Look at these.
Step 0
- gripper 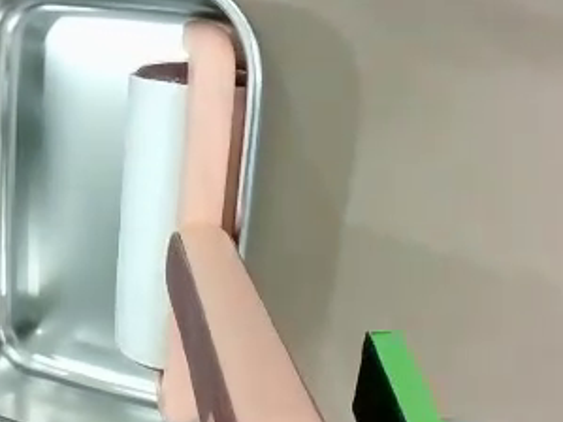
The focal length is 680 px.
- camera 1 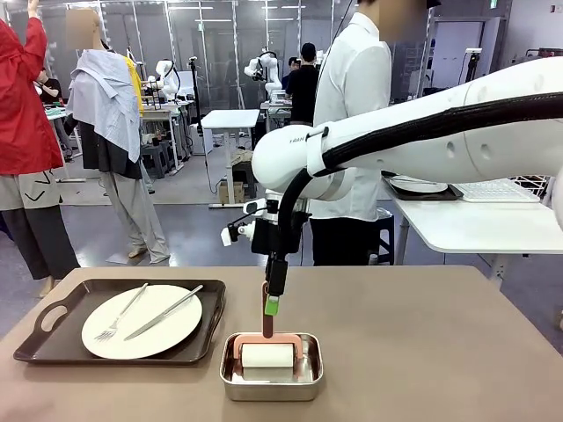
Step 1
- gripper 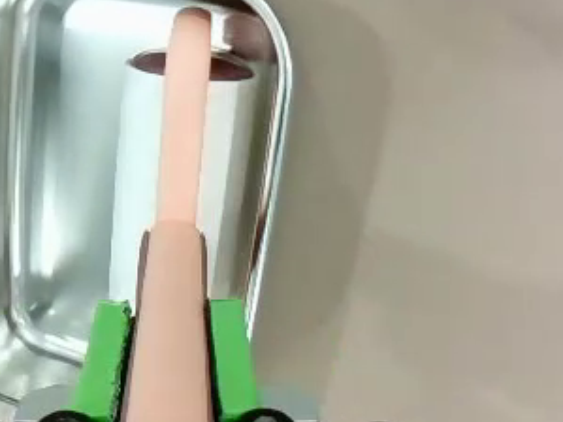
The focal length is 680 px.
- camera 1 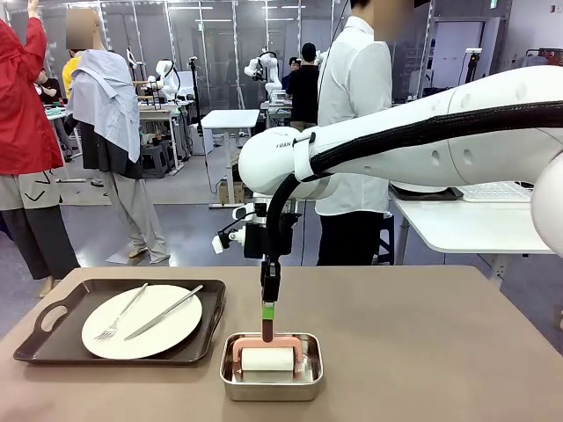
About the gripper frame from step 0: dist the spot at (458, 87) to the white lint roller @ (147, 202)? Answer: 116 millimetres.
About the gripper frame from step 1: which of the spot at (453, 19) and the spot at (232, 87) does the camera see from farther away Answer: The spot at (453, 19).
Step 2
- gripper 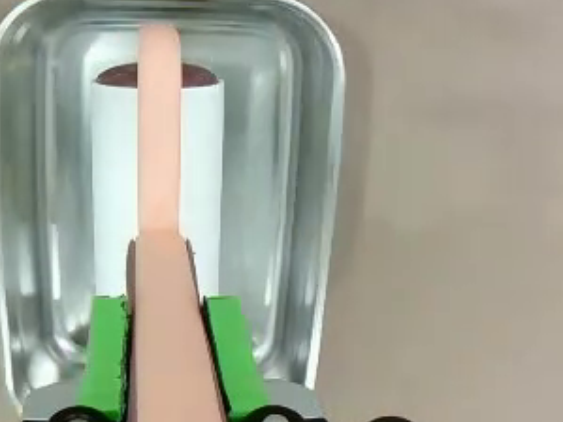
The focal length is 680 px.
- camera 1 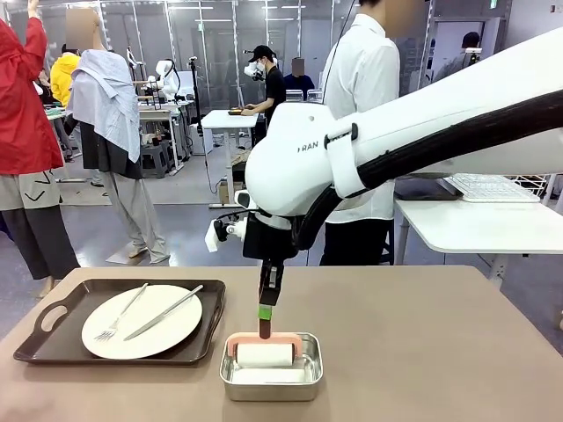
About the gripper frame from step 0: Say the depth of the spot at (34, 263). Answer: 284 millimetres.
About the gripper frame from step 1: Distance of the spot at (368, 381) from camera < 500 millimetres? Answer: Yep.
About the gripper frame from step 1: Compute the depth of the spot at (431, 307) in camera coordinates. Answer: 256 millimetres.
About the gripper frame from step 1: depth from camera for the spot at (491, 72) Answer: 225 millimetres.
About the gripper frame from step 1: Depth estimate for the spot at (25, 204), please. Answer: 274 millimetres.
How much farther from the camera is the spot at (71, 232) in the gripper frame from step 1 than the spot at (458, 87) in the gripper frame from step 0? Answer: 41 millimetres.
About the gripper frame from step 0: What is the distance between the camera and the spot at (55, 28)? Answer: 255 millimetres.
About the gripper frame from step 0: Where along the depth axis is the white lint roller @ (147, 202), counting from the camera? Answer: 214 millimetres.
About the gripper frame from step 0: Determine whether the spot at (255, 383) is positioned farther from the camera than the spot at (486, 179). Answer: Nope.
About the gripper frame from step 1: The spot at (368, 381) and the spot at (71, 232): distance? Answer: 138 millimetres.
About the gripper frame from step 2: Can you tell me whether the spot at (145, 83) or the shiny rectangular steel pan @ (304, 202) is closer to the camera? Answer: The spot at (145, 83).
